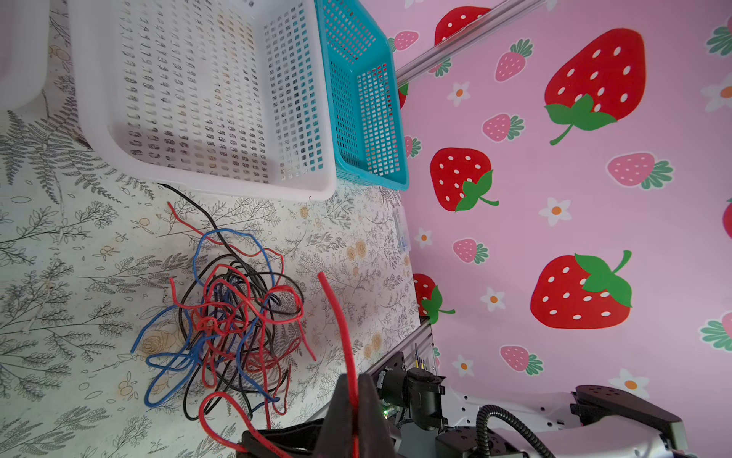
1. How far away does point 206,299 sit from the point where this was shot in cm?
~31.0 cm
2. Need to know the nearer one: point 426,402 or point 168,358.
point 168,358
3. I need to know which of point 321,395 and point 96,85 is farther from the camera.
point 321,395
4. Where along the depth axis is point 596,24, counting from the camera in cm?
~55.2 cm
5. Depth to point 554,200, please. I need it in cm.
~61.2 cm
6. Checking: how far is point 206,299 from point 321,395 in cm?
~25.8 cm
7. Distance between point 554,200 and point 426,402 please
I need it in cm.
~52.5 cm
